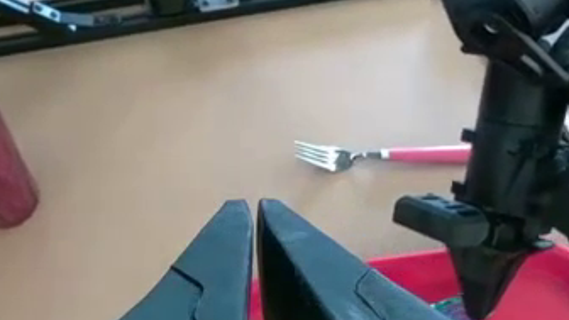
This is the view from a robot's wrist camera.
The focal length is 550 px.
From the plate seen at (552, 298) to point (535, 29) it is 10.5 in.
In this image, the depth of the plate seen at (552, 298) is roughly 20.5 in.
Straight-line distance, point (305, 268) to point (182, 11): 25.5 in.
